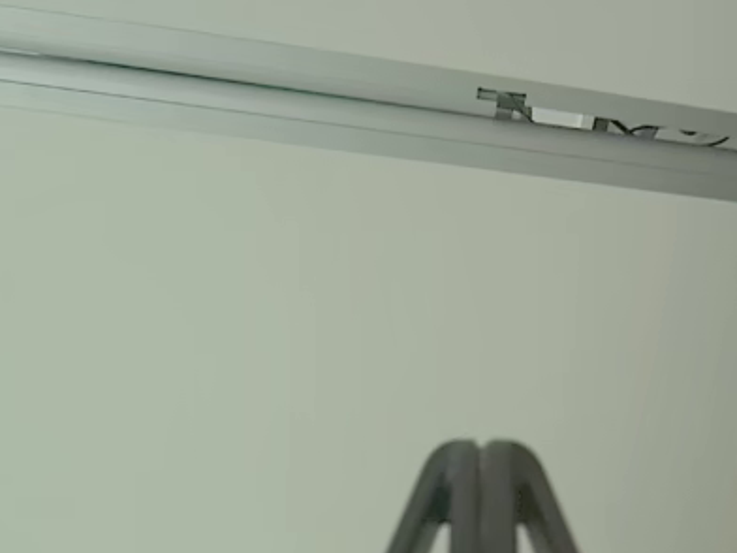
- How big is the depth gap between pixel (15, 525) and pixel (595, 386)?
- 15.0 centimeters.
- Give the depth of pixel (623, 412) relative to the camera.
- 79.2 centimeters.
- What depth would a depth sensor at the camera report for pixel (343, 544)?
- 89.8 centimeters.
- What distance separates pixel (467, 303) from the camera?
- 76.2 centimeters.
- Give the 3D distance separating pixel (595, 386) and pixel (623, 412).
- 3.9 centimeters.
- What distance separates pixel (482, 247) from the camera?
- 73.8 centimeters.
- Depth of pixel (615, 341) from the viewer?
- 76.1 centimeters.
